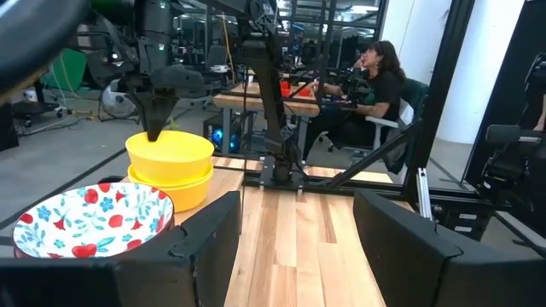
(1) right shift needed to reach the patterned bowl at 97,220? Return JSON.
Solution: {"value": false}
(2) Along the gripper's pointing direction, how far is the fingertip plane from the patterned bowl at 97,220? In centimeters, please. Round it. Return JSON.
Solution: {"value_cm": 14}
